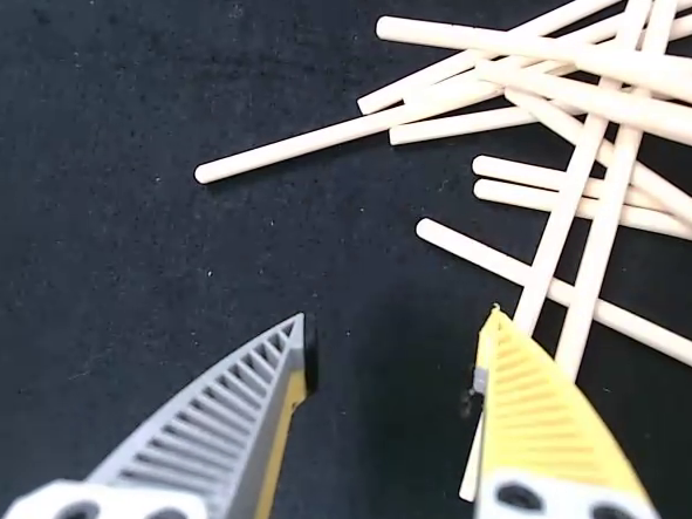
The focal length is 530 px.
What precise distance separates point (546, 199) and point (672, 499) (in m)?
0.08

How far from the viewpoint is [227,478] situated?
0.08 m

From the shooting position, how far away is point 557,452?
3.40 inches

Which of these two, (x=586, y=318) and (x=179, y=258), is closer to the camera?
(x=586, y=318)

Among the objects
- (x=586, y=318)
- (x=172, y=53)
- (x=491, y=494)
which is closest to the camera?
(x=491, y=494)

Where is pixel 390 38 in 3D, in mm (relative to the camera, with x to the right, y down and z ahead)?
(13, -62, 149)

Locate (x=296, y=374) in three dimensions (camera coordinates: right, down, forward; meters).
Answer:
(-0.011, 0.025, 0.115)

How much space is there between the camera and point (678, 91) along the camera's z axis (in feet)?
0.42

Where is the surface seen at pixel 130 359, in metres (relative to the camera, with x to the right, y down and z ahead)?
(-0.065, 0.030, 0.161)

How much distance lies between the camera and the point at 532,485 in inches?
3.01

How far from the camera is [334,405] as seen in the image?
0.490 feet

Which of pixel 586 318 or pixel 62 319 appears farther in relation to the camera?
pixel 62 319

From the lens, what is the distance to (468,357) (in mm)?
147

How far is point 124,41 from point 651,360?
19.6cm

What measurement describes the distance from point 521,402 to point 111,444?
119 mm

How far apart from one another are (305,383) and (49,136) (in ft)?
0.44

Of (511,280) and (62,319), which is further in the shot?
(62,319)

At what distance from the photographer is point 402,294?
0.503ft

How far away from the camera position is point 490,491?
76mm

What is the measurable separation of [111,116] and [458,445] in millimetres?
153

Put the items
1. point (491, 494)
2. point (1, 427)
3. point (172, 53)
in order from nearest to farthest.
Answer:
1. point (491, 494)
2. point (1, 427)
3. point (172, 53)

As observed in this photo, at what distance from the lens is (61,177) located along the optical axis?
0.587 feet

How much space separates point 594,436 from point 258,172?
0.392 ft
